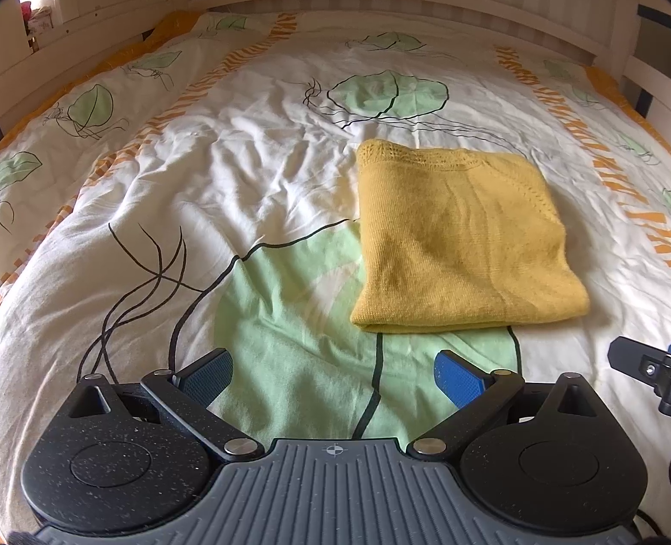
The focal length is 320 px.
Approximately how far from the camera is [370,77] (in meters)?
0.593

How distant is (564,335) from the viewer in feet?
0.665

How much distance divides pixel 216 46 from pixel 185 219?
30.93 inches

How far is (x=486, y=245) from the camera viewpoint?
0.244 metres

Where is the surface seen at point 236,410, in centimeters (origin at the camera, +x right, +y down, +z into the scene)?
(-5.7, 8.0, 16.7)

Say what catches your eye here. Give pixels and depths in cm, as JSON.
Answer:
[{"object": "yellow knitted garment", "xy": [461, 246], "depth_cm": 24.4}, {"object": "bed cover", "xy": [235, 173], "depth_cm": 34.6}]

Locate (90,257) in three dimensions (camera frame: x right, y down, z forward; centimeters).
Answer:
(-16.9, -1.2, 17.3)

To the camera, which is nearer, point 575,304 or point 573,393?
point 573,393

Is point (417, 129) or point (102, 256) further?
point (417, 129)

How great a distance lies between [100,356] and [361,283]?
0.189m

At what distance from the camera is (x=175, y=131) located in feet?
1.435

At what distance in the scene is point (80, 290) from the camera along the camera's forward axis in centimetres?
15.3

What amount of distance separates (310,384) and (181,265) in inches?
5.12

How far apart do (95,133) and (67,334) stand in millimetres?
544

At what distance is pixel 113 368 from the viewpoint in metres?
0.134

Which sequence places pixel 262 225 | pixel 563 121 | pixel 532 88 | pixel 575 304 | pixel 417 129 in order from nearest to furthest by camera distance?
pixel 575 304
pixel 262 225
pixel 417 129
pixel 563 121
pixel 532 88

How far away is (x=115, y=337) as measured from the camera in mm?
147

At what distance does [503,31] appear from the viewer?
2.873 ft
